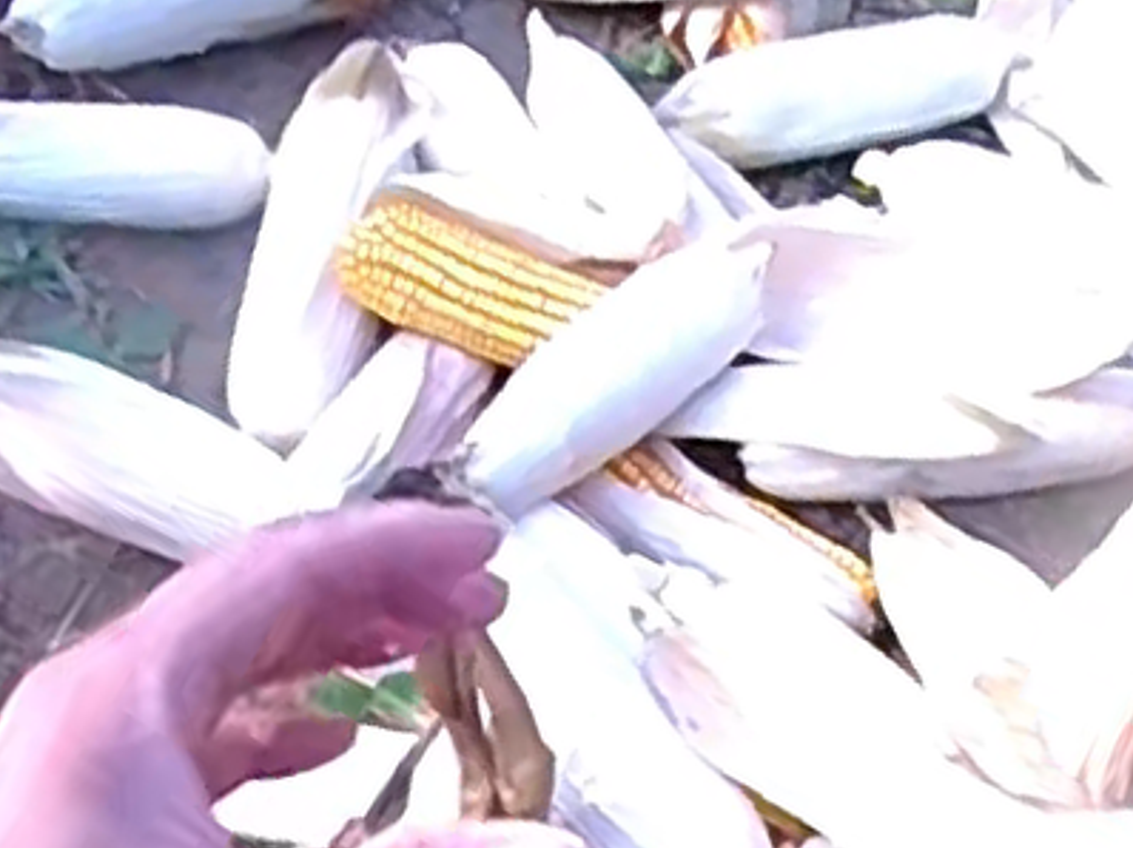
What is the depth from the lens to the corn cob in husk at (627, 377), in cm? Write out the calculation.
Edges: (450, 491), (769, 248)
Real size across the view ≈ 17.7 cm
Apparent size = √((769 − 450)² + (491 − 248)²) = 401 px
Focal length ≈ 1760 px
Depth = focal length × real size ÷ apparent size = 1760 × 17.7 ÷ 401 = 77.7 cm
